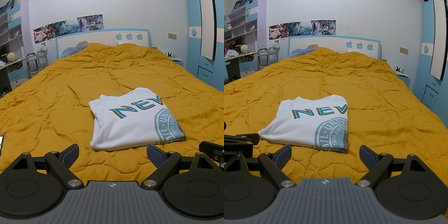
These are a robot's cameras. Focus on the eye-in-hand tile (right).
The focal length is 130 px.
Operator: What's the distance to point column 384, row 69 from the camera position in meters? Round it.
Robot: about 1.4 metres
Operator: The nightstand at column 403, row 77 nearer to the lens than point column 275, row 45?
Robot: yes
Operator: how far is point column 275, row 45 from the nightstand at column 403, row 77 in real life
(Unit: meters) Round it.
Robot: about 2.3 metres
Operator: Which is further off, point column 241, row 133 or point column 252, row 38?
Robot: point column 252, row 38
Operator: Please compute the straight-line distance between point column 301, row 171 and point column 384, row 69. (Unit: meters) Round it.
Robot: about 1.5 metres
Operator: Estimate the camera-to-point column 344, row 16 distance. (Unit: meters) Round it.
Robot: about 1.7 metres
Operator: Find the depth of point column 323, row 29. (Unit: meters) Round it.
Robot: about 1.8 metres
